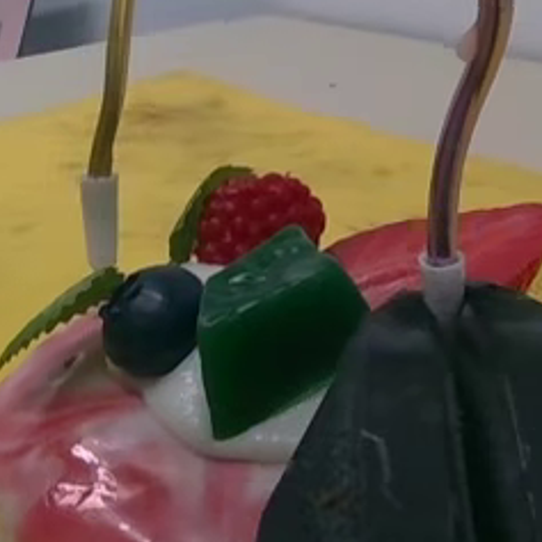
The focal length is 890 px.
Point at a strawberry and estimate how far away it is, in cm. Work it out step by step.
Location: (236, 209)
Endpoints: (184, 216), (323, 216)
Apparent size = 323 - 184 = 139 px
True size: about 2.1 cm
Distance from the camera = focal length * true size / apparent size = 890 * 2.1 / 139 = 13.4 cm
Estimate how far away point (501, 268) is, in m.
0.117
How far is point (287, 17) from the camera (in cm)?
86.1
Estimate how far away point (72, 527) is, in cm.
10.1
